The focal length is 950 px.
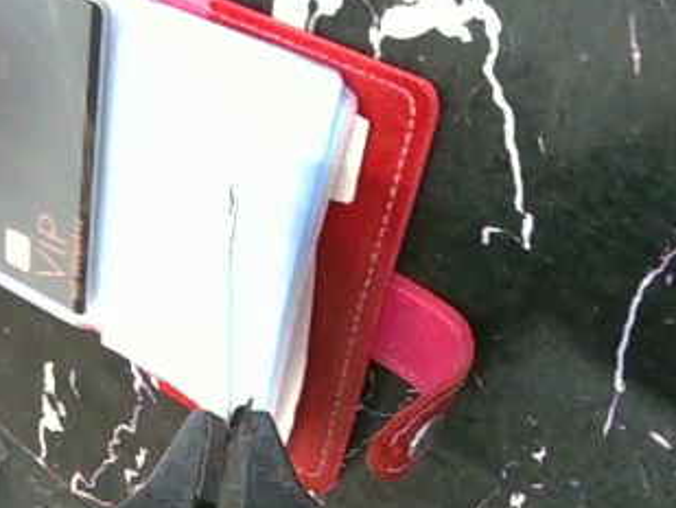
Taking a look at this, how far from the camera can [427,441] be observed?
0.211 meters

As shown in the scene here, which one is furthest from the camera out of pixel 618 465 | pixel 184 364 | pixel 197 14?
pixel 184 364

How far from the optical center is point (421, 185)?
0.633 ft

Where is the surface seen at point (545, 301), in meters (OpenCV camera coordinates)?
(0.039, 0.009, 0.183)

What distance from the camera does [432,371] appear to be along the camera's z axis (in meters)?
0.199

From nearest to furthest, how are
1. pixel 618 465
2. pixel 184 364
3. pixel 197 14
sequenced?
pixel 618 465 → pixel 197 14 → pixel 184 364

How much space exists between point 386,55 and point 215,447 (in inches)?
3.87

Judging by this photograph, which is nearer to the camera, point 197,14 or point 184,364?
point 197,14

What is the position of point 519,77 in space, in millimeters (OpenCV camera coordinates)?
(32, -31, 174)

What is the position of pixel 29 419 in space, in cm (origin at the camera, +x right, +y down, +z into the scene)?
(-10.4, 5.6, 31.0)

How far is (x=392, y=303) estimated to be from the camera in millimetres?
202

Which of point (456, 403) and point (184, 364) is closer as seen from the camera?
point (456, 403)

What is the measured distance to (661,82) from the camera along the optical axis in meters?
0.160

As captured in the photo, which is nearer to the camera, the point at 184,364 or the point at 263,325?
the point at 263,325

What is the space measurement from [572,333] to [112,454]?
16.2 centimetres

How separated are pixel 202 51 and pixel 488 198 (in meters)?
0.069

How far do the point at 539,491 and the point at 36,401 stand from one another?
0.583 ft

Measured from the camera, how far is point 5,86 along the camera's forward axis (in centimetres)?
24.1

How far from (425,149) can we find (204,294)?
0.219ft

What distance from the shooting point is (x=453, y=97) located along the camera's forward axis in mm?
183

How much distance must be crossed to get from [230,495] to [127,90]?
0.457 feet

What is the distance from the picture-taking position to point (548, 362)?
18.7 centimetres

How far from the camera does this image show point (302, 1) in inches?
7.79
